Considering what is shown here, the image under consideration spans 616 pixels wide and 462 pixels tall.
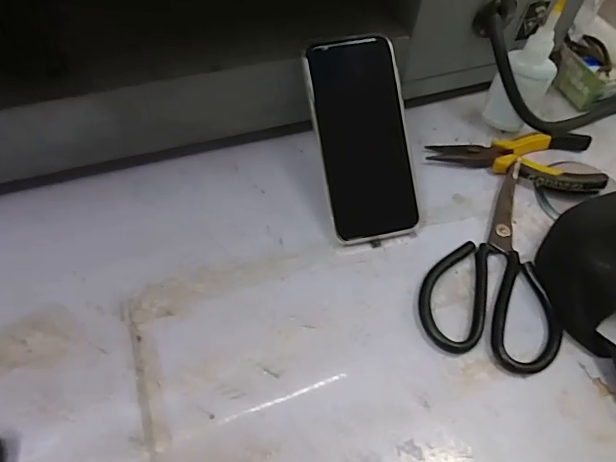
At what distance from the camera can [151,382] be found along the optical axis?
0.317 m

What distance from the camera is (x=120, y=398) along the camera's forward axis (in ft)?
1.024

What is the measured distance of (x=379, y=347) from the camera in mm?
332

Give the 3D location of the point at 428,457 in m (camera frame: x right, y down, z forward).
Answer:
(0.078, 0.146, 0.292)

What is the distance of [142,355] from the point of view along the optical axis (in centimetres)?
32.7

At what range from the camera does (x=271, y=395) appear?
0.311m

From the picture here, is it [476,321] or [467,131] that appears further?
[467,131]

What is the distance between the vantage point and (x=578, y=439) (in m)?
0.301

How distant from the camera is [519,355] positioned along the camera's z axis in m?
0.334

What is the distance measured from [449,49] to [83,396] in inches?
16.04

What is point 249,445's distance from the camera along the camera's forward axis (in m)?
0.294

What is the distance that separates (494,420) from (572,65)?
1.217ft

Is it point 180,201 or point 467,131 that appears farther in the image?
point 467,131

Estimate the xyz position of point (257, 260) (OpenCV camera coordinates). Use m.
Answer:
(-0.040, 0.024, 0.370)

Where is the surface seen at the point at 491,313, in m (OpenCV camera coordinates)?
(0.140, 0.063, 0.342)

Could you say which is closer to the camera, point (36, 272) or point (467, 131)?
point (36, 272)

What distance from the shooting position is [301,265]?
368mm

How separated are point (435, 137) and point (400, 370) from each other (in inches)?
9.33

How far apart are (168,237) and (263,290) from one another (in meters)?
0.094

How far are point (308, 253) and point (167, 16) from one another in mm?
291

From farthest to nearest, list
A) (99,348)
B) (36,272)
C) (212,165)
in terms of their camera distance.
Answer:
(212,165) → (36,272) → (99,348)

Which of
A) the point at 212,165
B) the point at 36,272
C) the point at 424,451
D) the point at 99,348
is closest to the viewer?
the point at 424,451

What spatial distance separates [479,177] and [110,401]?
355mm
